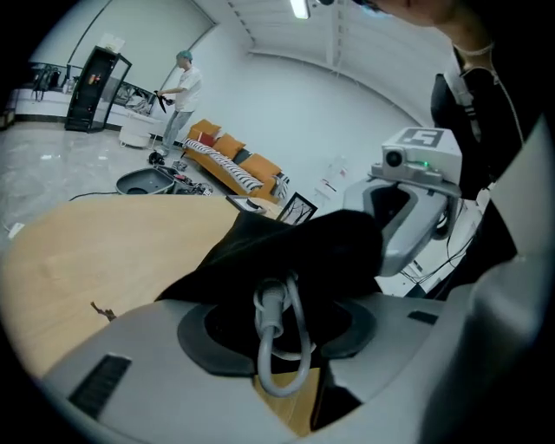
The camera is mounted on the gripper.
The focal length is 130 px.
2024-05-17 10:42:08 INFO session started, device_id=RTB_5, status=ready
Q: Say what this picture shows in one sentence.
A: A fisheye view from a gripper shows black cloth over a wooden table, with people and furniture in a bright room around it.
Q: distance camera the orange sofa located at column 233, row 156
(Unit: metres)
A: It's 1.93 meters away.
Q: is the spot at pixel column 204, row 199 closer than 0.51 meters to the camera
A: Yes
Q: Is distance camera to the spot at pixel column 229, row 125 smaller than 1 meter?
A: No
Q: Say the depth of the spot at pixel column 278, row 107. (Unit: metres)
A: Looks like 1.80 meters.
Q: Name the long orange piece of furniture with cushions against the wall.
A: A sofa
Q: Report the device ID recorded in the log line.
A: The device ID is RTB_5.
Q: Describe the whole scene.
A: A wide-angle view looks over a grey gripper holding black fabric above a light wooden table. Behind it is a white-walled room with an orange sofa, a tall black cabinet and a person standing in a white top. Part of another person is visible at the upper right, near a second grey device with a small camera on it.
